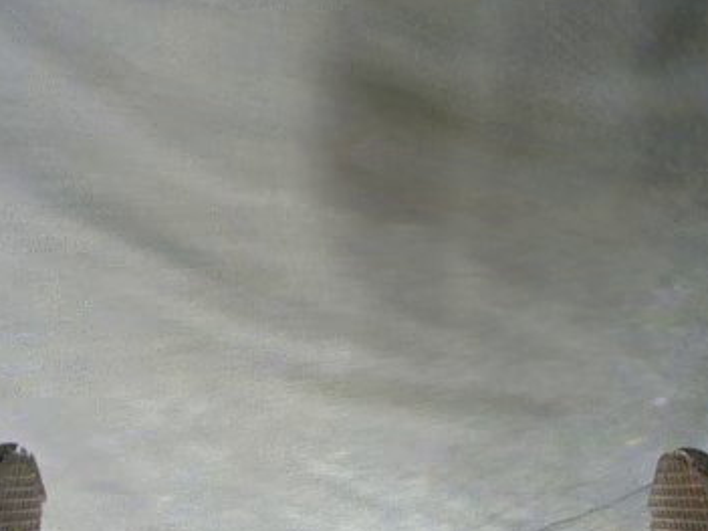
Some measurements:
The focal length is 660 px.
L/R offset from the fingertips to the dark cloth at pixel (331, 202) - left: 4 mm
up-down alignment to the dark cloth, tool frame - up: 6 mm
